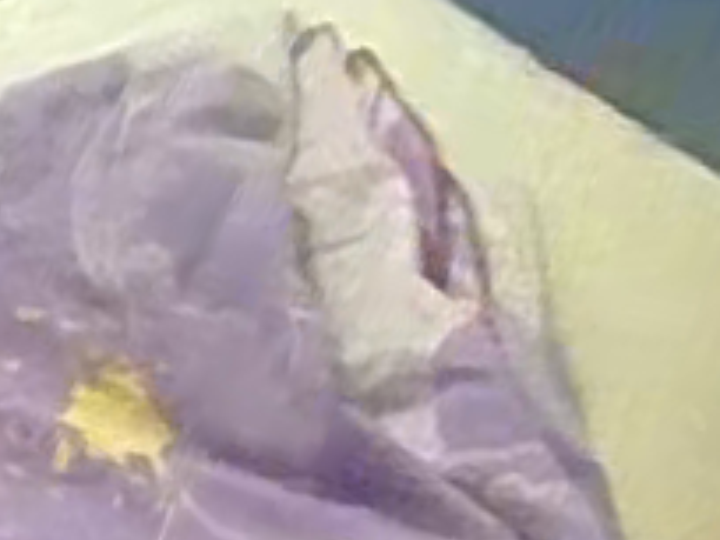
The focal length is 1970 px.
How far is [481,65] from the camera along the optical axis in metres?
0.815

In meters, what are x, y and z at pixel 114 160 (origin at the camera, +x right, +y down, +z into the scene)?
(-0.090, -0.040, 0.719)

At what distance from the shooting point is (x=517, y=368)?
651 millimetres

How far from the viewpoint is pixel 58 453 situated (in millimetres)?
668

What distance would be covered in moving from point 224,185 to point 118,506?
12.4 cm

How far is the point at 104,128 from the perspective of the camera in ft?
2.401

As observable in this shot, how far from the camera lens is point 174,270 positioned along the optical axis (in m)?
0.694

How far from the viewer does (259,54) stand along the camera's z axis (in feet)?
2.439

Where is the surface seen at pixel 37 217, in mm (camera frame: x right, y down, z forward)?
(-119, -20, 724)

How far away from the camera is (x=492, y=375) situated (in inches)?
25.54

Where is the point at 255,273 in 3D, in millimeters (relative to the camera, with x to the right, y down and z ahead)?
(-36, 1, 680)

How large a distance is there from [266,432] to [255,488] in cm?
2.0

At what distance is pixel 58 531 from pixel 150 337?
0.086 meters

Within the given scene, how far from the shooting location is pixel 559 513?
625mm

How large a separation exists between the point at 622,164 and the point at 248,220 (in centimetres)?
16.0

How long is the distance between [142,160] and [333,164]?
7.3 centimetres

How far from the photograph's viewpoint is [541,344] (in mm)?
663
